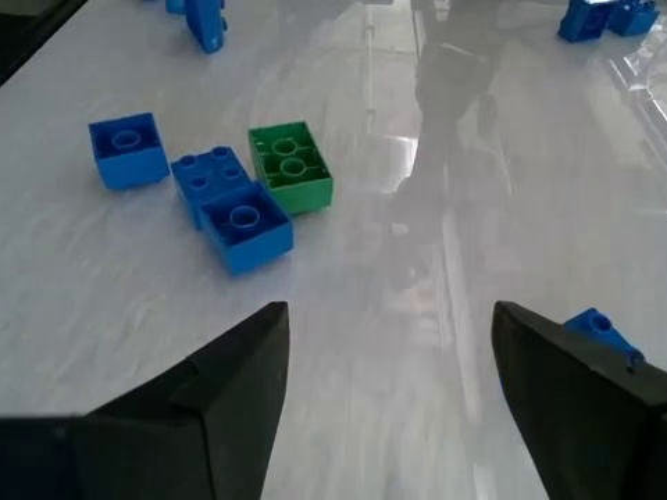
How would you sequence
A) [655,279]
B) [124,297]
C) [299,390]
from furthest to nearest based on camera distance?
[655,279], [124,297], [299,390]

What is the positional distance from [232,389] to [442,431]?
0.125 meters

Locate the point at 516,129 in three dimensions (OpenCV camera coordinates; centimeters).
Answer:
(11.9, -7.8, 29.0)

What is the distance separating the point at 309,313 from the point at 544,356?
12.7 centimetres

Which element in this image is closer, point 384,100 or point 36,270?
point 36,270

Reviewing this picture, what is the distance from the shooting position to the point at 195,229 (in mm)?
223

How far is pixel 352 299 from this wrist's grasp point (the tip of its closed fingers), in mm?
94

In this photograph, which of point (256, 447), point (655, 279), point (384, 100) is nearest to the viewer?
point (256, 447)

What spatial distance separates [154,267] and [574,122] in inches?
10.93

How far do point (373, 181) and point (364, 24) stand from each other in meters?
0.189

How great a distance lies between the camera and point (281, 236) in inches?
7.94

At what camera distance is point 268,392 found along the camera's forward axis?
0.088 meters

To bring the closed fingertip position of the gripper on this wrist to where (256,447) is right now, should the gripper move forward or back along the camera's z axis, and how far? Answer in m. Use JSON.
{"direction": "back", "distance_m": 0.027}

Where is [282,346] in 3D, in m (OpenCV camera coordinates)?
(-0.011, 0.021, 0.098)

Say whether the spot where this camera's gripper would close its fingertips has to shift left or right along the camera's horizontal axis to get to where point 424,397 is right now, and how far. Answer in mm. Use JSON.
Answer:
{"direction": "right", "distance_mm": 23}

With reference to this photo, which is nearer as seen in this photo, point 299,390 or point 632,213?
point 299,390

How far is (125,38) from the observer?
0.335 m

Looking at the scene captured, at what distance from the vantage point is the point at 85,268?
0.205m

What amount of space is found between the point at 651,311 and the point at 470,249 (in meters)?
0.087

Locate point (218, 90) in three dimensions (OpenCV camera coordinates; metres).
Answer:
(-0.076, -0.106, 0.299)

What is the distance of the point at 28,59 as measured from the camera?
0.316m

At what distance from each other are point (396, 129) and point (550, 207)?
103 mm

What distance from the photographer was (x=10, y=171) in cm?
24.1

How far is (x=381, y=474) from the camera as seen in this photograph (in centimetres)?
15.8

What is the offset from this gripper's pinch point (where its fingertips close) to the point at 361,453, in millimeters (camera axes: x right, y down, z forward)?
(-2, 56, 54)

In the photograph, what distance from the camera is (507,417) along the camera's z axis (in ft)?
0.569

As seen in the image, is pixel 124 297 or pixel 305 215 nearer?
pixel 124 297
